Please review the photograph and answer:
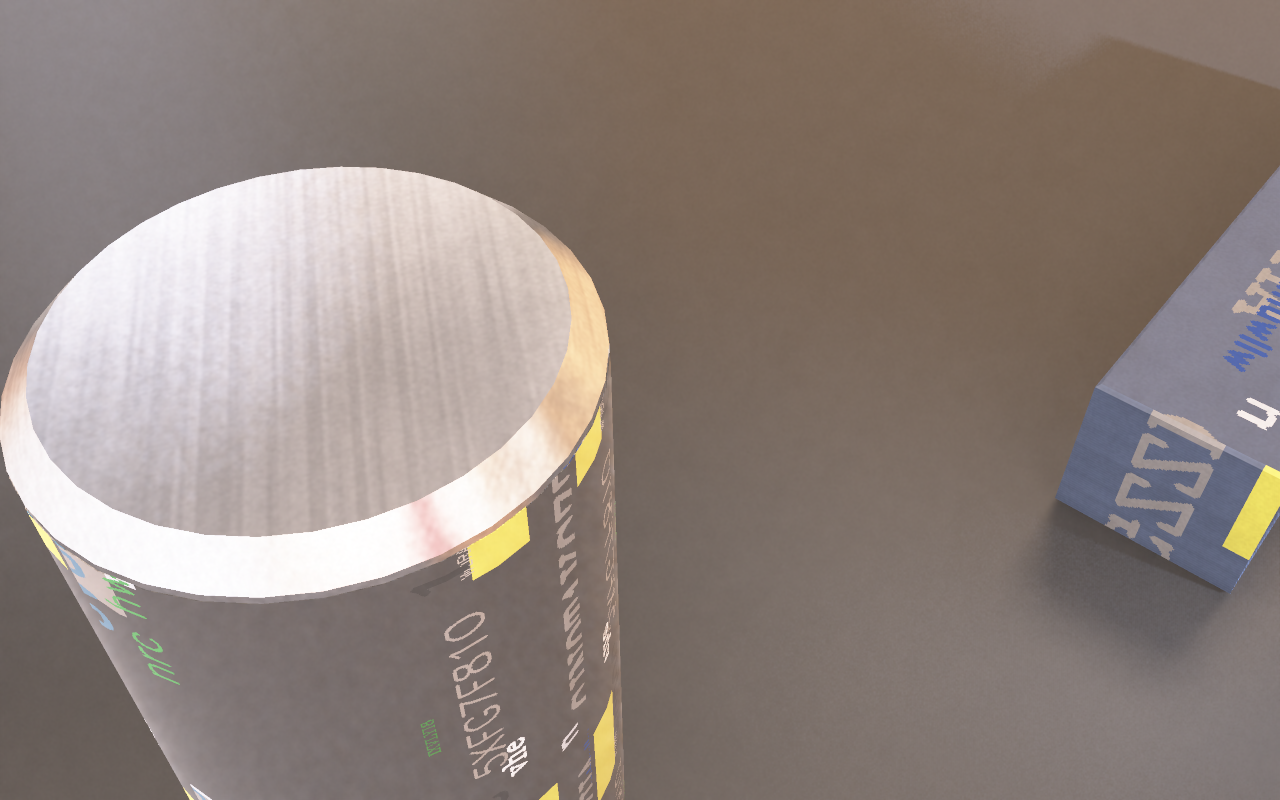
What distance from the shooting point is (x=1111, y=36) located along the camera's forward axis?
0.410 meters

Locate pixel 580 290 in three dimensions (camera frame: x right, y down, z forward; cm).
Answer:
(-0.7, -1.2, 14.4)

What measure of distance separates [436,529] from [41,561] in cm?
18.2

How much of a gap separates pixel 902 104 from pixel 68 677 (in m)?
0.275

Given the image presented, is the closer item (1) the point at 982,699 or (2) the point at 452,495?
(2) the point at 452,495

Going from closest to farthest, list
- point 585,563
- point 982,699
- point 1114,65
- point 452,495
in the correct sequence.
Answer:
point 452,495 → point 585,563 → point 982,699 → point 1114,65

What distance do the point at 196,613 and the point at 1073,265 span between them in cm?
26.8

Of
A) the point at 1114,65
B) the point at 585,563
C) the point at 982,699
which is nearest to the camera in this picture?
the point at 585,563

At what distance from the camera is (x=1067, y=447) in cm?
28.8

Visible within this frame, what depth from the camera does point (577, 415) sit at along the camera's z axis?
0.133 meters

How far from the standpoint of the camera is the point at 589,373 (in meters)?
0.136

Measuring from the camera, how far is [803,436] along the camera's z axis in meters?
0.291

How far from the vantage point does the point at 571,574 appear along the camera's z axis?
14.3cm

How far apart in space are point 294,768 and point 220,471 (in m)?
0.039

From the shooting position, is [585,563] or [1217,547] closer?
[585,563]

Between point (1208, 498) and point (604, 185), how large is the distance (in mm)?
181

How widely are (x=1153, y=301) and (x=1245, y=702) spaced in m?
0.115

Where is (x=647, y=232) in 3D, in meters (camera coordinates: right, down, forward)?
(0.002, -0.045, 0.342)

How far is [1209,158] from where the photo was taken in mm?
364

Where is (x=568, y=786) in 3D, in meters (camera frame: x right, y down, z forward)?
(-0.010, 0.053, 0.173)

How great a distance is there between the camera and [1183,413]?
24.5cm

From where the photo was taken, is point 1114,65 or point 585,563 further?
point 1114,65

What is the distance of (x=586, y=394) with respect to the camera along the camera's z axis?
135 mm
